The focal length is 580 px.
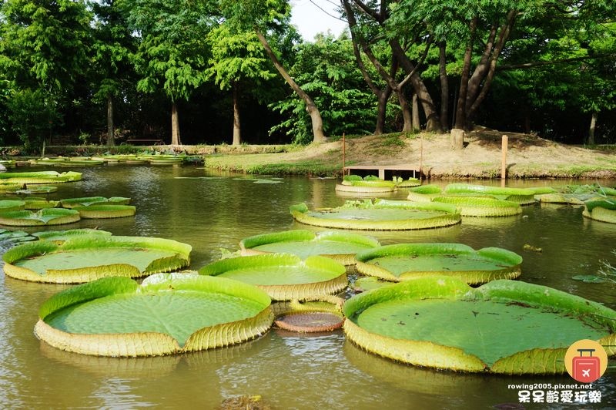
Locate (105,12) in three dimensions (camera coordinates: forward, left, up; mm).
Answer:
(31922, 11090, 10501)

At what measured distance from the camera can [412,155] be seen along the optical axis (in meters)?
19.1

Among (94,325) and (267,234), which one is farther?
(267,234)

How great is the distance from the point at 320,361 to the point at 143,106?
3410 cm

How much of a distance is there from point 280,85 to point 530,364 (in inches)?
1162

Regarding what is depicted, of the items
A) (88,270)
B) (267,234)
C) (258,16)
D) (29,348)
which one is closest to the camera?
(29,348)

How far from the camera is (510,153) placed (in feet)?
60.0

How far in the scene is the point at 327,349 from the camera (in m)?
3.89

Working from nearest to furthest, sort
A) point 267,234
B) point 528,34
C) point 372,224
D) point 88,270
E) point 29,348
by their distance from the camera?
point 29,348 < point 88,270 < point 267,234 < point 372,224 < point 528,34

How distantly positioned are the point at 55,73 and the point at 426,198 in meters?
25.5

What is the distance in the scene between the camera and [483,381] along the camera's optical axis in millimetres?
3369

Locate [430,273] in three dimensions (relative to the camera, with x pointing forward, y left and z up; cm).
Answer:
(501, -105, -59)

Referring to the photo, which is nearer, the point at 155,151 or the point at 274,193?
the point at 274,193

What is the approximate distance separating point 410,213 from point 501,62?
1957 cm

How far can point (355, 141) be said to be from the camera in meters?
21.5

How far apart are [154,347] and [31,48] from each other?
3041 cm

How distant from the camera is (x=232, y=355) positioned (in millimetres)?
3797

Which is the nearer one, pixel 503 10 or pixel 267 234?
pixel 267 234

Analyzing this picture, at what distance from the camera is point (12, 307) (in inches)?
187

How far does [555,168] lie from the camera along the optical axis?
1714 centimetres

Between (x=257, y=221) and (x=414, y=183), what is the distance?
6516mm

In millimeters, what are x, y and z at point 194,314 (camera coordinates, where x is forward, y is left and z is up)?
(4133, 804, -771)

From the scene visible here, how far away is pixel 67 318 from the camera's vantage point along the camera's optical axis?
13.4ft
